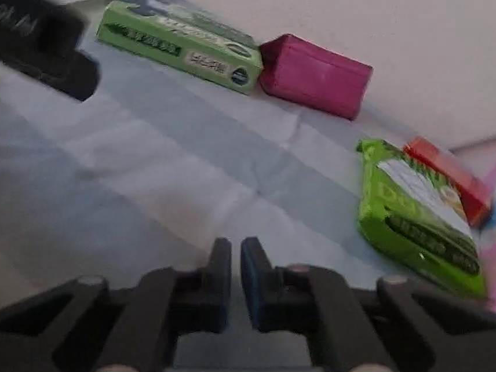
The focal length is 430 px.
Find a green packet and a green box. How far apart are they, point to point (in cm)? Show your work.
Green packet: at (413, 213), depth ≈ 22.4 cm
Green box: at (181, 39), depth ≈ 29.7 cm
Offset in the image plane ≈ 17.8 cm
Depth offset = 29.7 − 22.4 = 7.3 cm
Total distance = √(offset in the image plane² + depth offset²) = √(17.8² + 7.3²) = 19.2 cm
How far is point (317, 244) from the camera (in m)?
0.21
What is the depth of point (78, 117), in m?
0.21
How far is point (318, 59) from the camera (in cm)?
35.1
